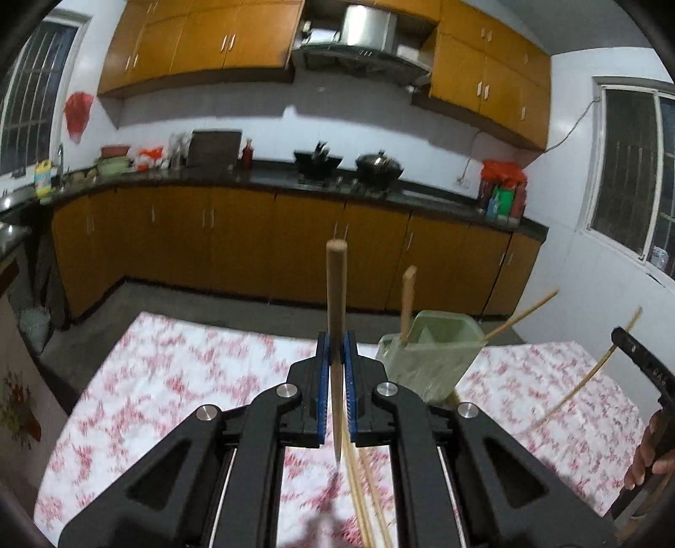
What's the depth of the pale green utensil holder seen at (x=430, y=354) in this frame?
(a) 18.0 inches (b) 11.0 inches
b
how far away is the spot at pixel (x=248, y=194) from the camera in this shot
(a) 191.9 inches (b) 99.4 inches (c) 51.5 inches
c
Measure the straight-line distance from the spot at pixel (x=245, y=393) to the pale green utensil holder seen at (x=430, y=354).
(a) 10.1 inches (b) 17.2 inches
a
Compute the norm of the vector from the bench seen at (x=168, y=380) to the spot at pixel (x=430, y=393).
(a) 15.3 inches (b) 31.9 inches (c) 66.4 inches
a
Which one is more in the foreground, the orange-brown cabinets seen at (x=236, y=244) or the bench seen at (x=168, y=380)?
(a) the orange-brown cabinets (b) the bench
b
How far away does the spot at pixel (x=430, y=393) sit from the point where this was shot?
(a) 8.3 inches (b) 5.3 inches (c) 13.1 inches (d) 20.6 inches
c
